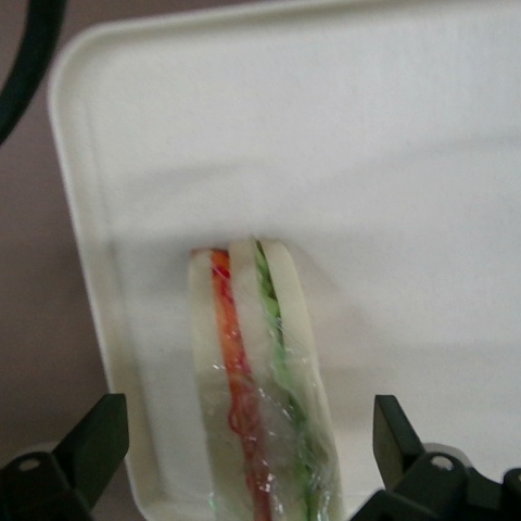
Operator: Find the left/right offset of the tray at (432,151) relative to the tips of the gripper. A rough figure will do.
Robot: Right by 8 centimeters.
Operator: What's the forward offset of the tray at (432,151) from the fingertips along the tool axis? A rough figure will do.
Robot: ~4 centimeters.
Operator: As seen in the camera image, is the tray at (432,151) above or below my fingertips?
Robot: Above.
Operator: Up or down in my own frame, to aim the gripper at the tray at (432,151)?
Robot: Up.
